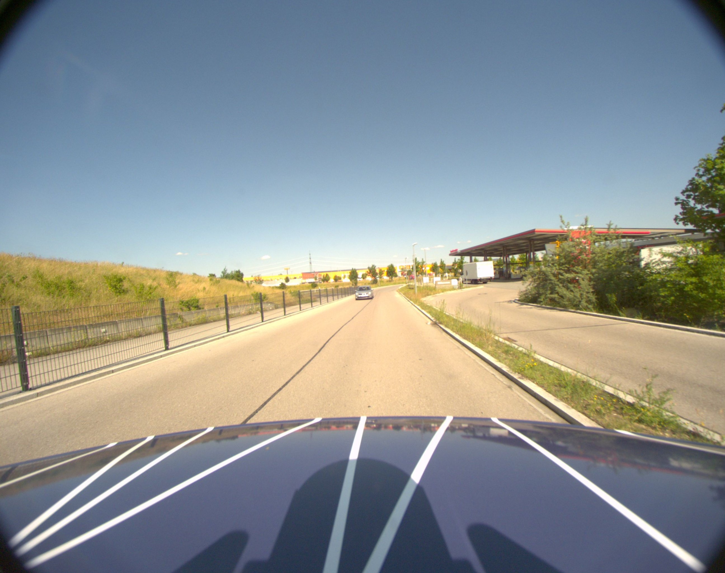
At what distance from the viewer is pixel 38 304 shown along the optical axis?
1191 cm

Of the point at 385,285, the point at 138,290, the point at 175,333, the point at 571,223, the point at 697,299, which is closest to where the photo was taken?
the point at 697,299

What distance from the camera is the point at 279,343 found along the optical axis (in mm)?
7788

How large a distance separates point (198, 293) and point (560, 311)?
2563 centimetres

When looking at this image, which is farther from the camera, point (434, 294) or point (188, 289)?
point (434, 294)

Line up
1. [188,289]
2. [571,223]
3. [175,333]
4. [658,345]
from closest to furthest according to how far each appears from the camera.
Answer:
[658,345]
[571,223]
[175,333]
[188,289]

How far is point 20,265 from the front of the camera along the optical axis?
1588cm

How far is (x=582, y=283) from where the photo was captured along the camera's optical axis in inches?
416

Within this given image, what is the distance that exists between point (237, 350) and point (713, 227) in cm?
1313

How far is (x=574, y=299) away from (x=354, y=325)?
8255 mm

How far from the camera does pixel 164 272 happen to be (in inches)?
1153

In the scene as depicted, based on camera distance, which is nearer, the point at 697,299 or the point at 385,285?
the point at 697,299

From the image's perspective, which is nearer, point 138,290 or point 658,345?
point 658,345

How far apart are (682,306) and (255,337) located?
12.2 m

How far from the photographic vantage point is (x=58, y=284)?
14.6 m

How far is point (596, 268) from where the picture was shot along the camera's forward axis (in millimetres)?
10476

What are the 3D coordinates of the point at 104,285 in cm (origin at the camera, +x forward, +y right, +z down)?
(1594, -1625, -26)

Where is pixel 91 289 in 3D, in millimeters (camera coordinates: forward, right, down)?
(16057, -17160, 36)

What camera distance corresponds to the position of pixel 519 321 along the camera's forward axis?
9.01m

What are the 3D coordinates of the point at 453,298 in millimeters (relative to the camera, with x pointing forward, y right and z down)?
(20443, 7193, 779)

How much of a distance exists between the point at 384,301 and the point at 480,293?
8.62m

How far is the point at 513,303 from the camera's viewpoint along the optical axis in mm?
14097

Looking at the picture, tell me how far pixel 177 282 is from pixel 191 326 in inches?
514
